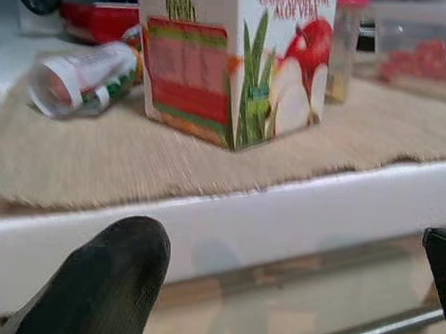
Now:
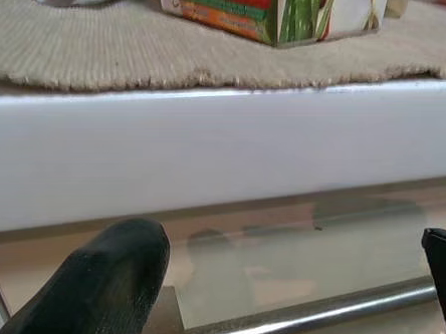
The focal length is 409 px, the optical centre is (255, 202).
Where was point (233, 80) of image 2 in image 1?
[196, 191]
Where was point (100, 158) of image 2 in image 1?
hidden
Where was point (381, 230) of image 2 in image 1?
[330, 284]
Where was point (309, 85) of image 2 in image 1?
[254, 188]
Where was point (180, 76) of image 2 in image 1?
[158, 190]
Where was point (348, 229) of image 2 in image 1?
[302, 286]
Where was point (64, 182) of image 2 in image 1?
hidden
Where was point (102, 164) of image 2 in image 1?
hidden
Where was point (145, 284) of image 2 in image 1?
on the gripper
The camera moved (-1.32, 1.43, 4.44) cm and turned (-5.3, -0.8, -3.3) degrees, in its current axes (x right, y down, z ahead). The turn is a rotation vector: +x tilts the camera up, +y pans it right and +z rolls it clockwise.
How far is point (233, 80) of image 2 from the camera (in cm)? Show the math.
Same point in image 1: (196, 191)
Lens distortion: small
Corrected for the turn = (196, 191) rotated by (5.3, 0.8, 3.3) degrees = (203, 150)
Shift in y = 150 - 80 = 70 px
Pixels from centre = 150 - 202 = -52 px
Depth = (focal length * move down - pixels from centre * move ahead) / shift = (409 * 1.43 - (-52) * 4.44) / 70 = (584.87 - (-230.88)) / 70 = 815.75 / 70 = 11.7 cm
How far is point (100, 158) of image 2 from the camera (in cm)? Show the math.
Same point in image 1: hidden, so can't triangulate
Depth: about 11.2 cm
